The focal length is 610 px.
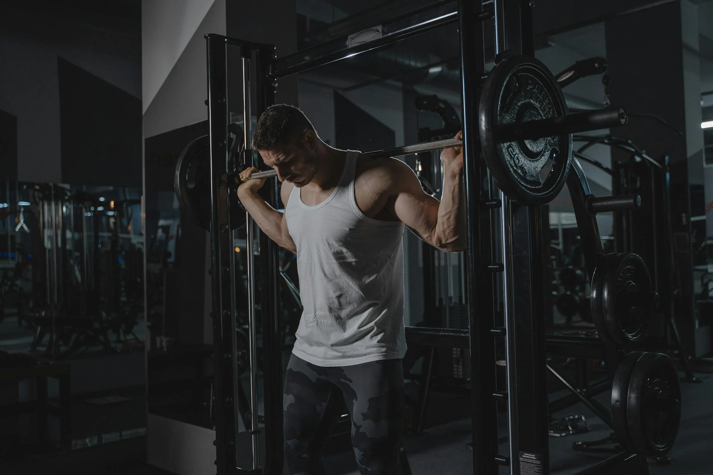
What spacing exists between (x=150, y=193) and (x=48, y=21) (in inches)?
113

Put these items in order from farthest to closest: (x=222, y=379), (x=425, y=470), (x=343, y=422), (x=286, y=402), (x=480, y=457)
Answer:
(x=425, y=470) → (x=343, y=422) → (x=222, y=379) → (x=286, y=402) → (x=480, y=457)

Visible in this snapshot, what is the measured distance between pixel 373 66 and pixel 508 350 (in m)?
4.77

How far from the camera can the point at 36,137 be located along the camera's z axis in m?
5.27

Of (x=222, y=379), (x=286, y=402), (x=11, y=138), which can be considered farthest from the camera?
(x=11, y=138)

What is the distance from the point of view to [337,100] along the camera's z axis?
7.40 m

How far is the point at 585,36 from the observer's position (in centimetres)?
725

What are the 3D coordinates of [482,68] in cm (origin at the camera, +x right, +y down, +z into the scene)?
(33, -44, 160)

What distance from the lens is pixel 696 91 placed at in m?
6.53

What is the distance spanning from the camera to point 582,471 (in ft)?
5.85

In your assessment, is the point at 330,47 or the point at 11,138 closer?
the point at 330,47

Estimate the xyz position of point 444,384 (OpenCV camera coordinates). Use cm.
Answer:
(68, 114, 476)

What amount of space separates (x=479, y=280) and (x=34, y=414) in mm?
4287

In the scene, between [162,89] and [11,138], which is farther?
[11,138]

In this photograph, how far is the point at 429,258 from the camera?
181 inches

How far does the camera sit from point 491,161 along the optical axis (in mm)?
1370

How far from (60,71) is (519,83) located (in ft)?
17.0

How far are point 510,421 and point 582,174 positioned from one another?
1.22 m

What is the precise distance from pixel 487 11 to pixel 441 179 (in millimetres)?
2994

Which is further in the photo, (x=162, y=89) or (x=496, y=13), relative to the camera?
(x=162, y=89)

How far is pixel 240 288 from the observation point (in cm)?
460

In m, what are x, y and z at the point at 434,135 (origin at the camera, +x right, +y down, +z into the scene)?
(0.53, -0.70, 4.18)

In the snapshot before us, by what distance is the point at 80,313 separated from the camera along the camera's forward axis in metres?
5.53
